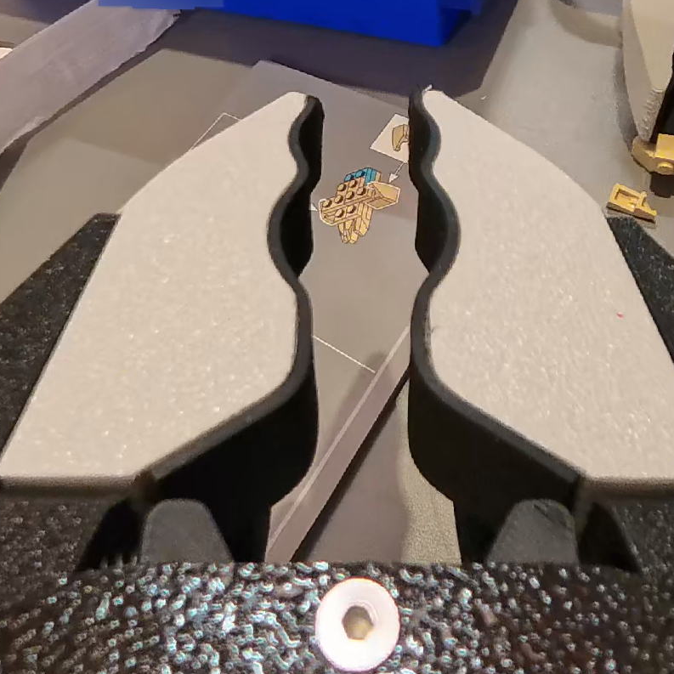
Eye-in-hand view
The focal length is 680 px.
<question>When you look at this picture and think about how far things are from the camera, which would you say is nearer, the point at column 492, row 464 or the point at column 297, row 12?</question>
<answer>the point at column 492, row 464</answer>
<question>Along the viewing direction, how far away is the point at column 381, row 218?</question>
<answer>~23.2 centimetres</answer>
<question>farther from camera: the point at column 78, row 175 or the point at column 116, row 503?</question>
<answer>the point at column 78, row 175</answer>
<question>Depth of the point at column 322, row 659 from the viewer?</question>
<answer>~5.5 centimetres</answer>
<question>Depth reading at the point at column 59, row 214?</question>
<answer>~26.8 centimetres</answer>
<question>How much is the distance from the point at column 322, row 659 to the point at column 297, row 12?</question>
<answer>~27.2 centimetres</answer>
